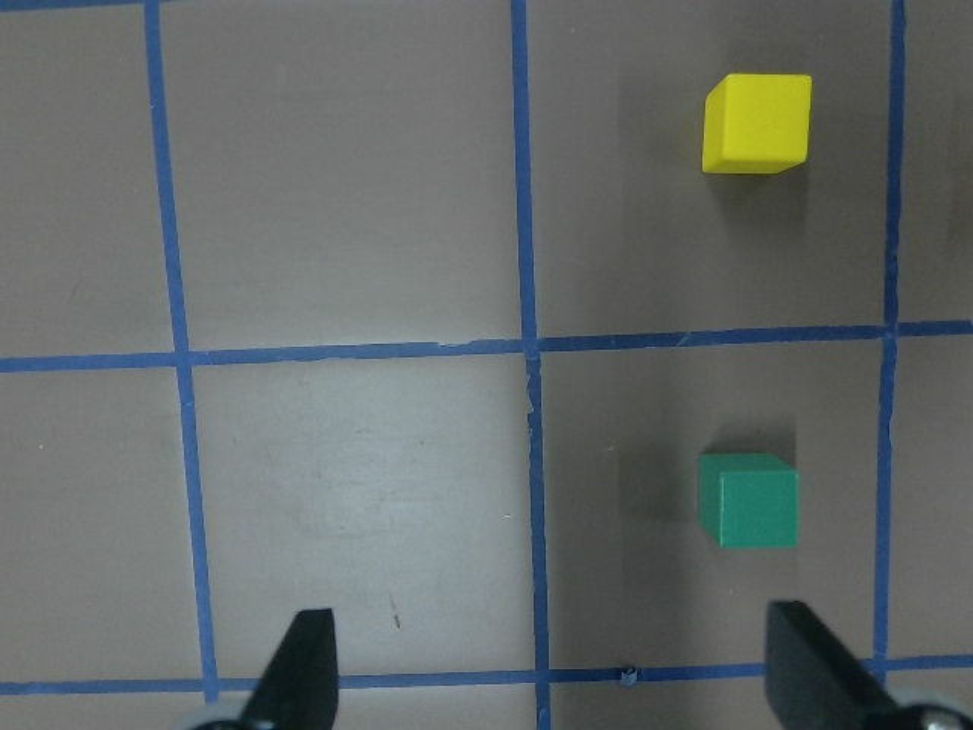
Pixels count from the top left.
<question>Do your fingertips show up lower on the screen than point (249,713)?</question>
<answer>no</answer>
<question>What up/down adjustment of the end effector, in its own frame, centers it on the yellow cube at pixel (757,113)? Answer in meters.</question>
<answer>up 0.180</answer>
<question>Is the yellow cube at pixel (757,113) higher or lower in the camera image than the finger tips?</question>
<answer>higher</answer>
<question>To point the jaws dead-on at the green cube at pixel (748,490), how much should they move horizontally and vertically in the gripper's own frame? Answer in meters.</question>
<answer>right 0.150 / down 0.050</answer>
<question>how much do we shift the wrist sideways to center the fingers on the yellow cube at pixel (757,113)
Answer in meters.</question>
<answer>right 0.145</answer>
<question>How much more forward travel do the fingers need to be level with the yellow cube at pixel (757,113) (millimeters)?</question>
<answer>273</answer>
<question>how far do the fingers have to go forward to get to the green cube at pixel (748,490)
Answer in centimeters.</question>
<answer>27.9</answer>
